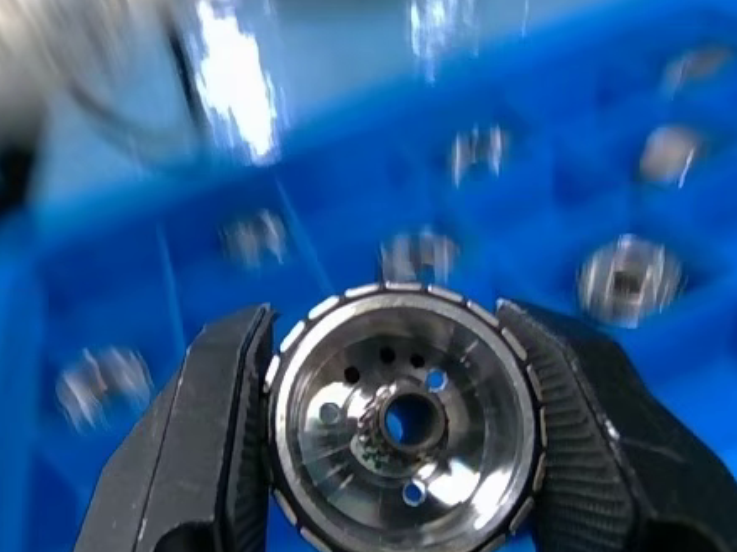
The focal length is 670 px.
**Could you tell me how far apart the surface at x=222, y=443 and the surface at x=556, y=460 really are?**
About 3.8 centimetres

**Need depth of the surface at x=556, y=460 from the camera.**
About 7.8 centimetres

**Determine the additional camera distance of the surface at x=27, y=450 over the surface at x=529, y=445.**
About 10.4 centimetres

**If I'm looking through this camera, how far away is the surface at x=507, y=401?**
About 8.2 centimetres

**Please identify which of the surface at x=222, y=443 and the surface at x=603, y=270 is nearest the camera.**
The surface at x=222, y=443

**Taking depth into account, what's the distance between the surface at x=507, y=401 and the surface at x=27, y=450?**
About 15.6 centimetres

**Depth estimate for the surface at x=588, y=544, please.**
About 7.1 centimetres

